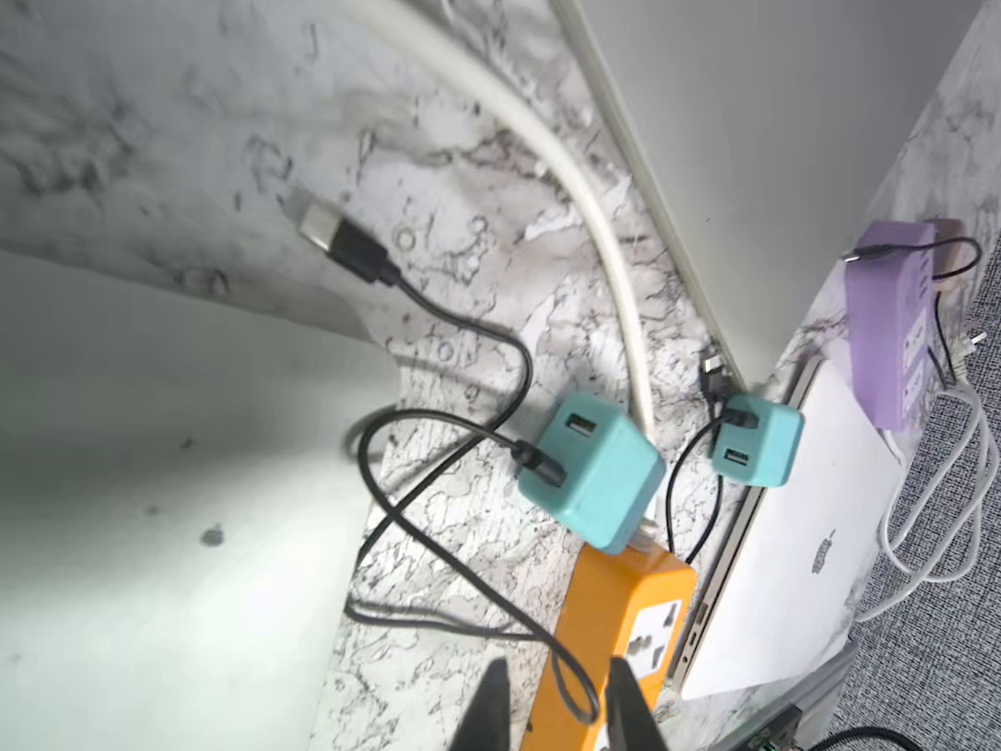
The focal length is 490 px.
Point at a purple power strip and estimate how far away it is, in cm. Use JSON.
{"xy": [888, 282], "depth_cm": 29.1}
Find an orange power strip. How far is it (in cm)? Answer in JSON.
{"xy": [629, 592], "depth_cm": 18.8}
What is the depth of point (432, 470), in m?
0.148
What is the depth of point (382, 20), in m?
0.108
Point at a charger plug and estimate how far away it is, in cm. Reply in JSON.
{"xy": [594, 442], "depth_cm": 15.7}
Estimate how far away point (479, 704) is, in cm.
7.9
